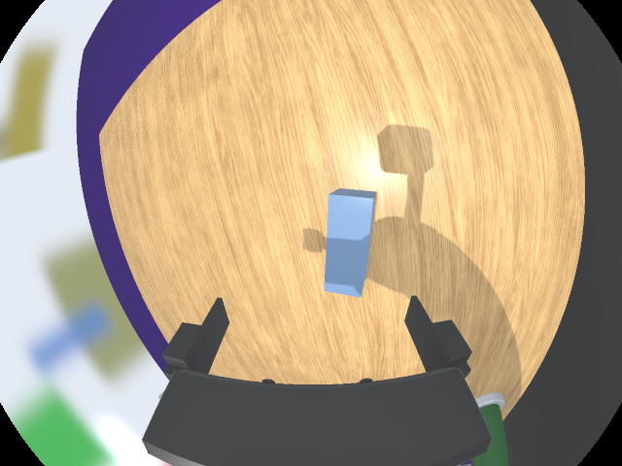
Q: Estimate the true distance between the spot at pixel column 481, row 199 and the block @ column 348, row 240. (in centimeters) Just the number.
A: 15.5
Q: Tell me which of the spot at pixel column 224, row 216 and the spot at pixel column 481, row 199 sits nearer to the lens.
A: spot at pixel column 481, row 199
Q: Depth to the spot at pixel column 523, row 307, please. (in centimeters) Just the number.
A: 19.1
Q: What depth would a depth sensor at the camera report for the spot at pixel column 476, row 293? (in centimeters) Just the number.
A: 21.4
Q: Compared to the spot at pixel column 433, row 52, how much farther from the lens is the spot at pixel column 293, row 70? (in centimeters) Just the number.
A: 5.7
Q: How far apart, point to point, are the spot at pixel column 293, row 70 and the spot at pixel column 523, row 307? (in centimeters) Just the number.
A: 43.0
